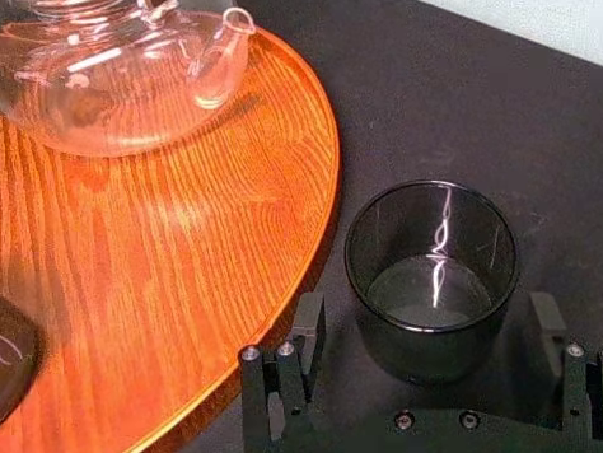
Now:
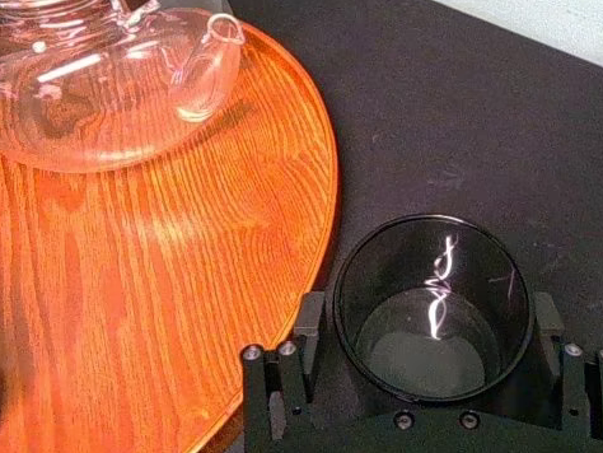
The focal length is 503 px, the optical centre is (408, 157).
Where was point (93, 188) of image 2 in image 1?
[116, 170]
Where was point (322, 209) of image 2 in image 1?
[325, 185]
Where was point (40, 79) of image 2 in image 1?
[70, 69]
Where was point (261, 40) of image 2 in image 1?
[266, 38]
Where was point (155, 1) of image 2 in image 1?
[175, 0]
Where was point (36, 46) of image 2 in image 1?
[70, 38]
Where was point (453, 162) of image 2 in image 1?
[444, 143]
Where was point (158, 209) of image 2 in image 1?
[176, 187]
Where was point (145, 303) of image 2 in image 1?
[167, 268]
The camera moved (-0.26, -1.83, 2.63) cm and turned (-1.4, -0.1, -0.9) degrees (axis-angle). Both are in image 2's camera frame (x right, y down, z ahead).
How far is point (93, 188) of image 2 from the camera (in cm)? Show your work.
Same point in image 1: (116, 170)
Lens distortion: small
With the camera's turn undone = (116, 170) rotated by (1.4, 0.1, 0.9) degrees = (117, 153)
Disparity in y = 153 - 188 = -35 px
Pixels from centre = 153 - 157 = -4 px
Depth = (focal length * move down - pixels from centre * move ahead) / disparity = (503 * (-1.83) - (-4) * 2.63) / (-35) = (-920.49 - (-10.52)) / (-35) = -909.97 / (-35) = 26.0 cm
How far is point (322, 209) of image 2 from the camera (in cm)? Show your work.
Same point in image 1: (325, 185)
Lens distortion: small
With the camera's turn undone = (325, 185) rotated by (1.4, 0.1, 0.9) degrees = (326, 171)
Disparity in y = 171 - 209 = -38 px
Pixels from centre = 171 - 157 = 14 px
Depth = (focal length * move down - pixels from centre * move ahead) / disparity = (503 * (-1.83) - 14 * 2.63) / (-38) = (-920.49 - 36.82) / (-38) = -957.31 / (-38) = 25.2 cm
